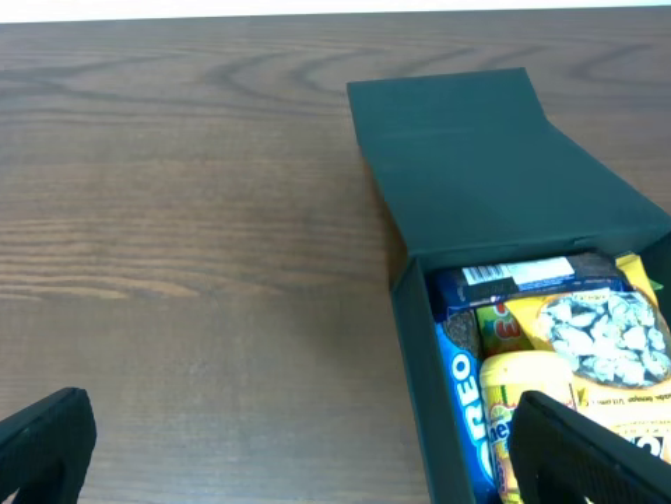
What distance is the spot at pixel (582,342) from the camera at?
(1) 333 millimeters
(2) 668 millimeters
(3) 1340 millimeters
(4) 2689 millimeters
(1)
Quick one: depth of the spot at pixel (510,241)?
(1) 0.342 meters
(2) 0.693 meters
(1)
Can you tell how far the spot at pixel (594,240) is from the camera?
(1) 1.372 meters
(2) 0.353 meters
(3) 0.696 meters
(2)
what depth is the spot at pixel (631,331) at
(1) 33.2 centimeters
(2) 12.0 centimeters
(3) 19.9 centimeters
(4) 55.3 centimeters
(1)
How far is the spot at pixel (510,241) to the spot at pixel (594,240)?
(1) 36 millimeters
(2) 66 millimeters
(2)
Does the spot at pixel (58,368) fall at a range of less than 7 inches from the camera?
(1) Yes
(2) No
(2)
